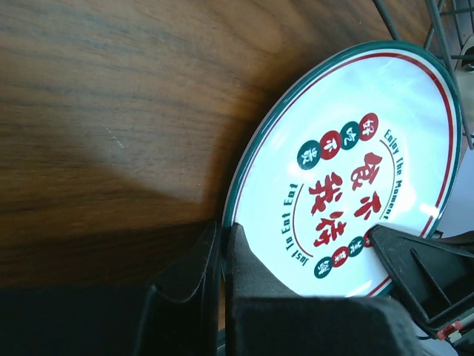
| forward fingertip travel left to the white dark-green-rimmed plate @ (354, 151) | 5.9 cm |
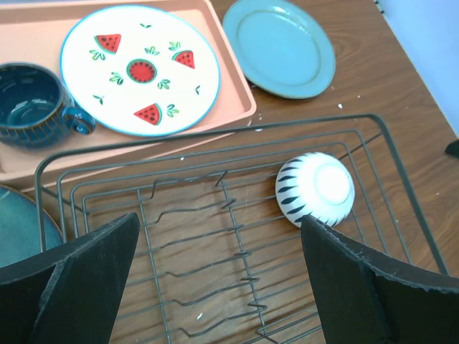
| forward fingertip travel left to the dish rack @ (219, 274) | 6.2 cm |
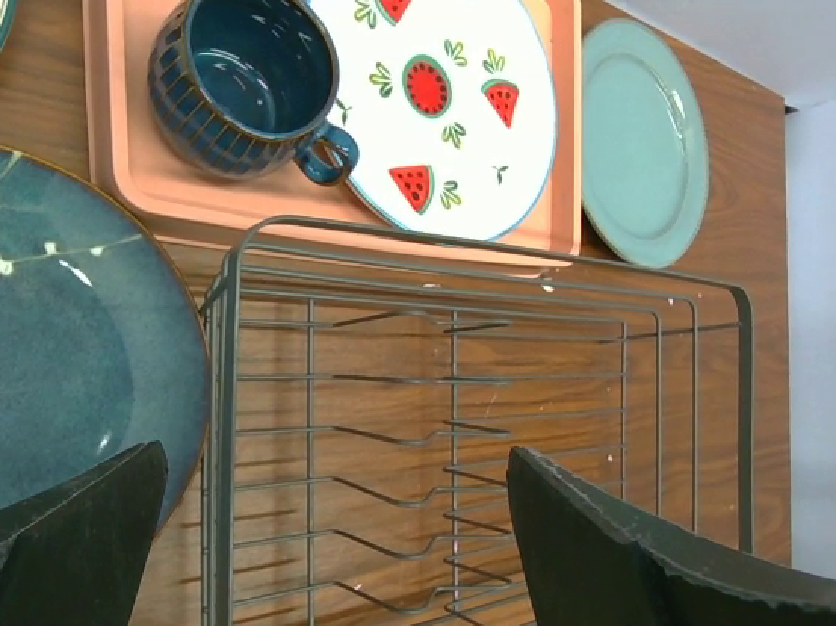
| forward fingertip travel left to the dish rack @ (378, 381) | 16.7 cm |
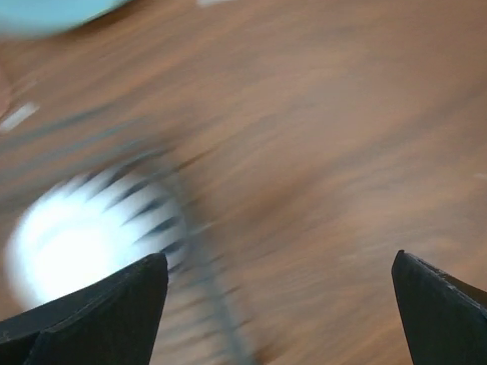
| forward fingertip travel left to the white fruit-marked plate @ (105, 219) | 7.3 cm |
